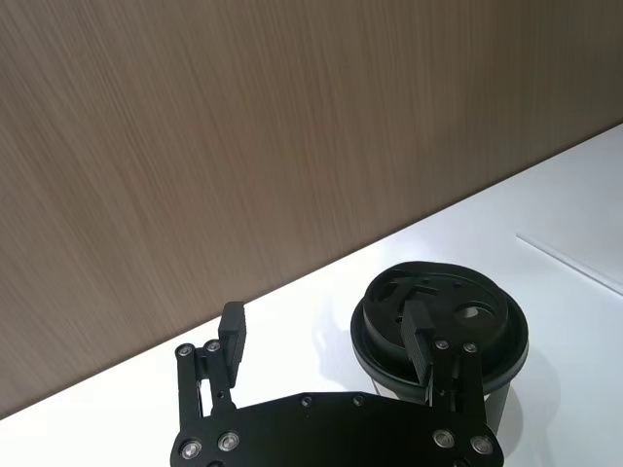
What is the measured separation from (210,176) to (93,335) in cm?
18.8

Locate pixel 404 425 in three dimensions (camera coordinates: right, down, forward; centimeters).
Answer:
(2.8, 5.6, 11.2)

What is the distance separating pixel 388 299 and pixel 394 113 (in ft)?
0.899

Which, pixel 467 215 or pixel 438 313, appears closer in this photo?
pixel 438 313

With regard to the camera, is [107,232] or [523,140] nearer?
[107,232]

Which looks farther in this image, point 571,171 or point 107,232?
point 571,171

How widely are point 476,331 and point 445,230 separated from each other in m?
0.298

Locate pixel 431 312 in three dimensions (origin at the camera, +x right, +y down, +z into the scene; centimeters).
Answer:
(6.1, 3.9, 19.2)

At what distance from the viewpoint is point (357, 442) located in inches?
4.25

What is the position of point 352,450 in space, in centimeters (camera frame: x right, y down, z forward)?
(1.2, 6.0, 10.6)

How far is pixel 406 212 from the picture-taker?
0.479 metres

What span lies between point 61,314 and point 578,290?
45.6 cm

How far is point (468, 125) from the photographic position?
47.2 centimetres

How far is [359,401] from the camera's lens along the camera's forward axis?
12.0 cm

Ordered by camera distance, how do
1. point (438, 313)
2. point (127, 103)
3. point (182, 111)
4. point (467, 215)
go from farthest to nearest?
point (467, 215), point (182, 111), point (127, 103), point (438, 313)

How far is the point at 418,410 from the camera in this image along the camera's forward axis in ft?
0.381

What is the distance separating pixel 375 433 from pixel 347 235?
34.7 cm

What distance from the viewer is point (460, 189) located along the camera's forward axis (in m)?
0.506

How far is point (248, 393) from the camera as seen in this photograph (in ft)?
1.029

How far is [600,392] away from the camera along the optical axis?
246 mm

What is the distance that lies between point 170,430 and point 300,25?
14.17 inches

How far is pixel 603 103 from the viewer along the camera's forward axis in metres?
0.572

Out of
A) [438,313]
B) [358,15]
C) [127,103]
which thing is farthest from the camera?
[358,15]
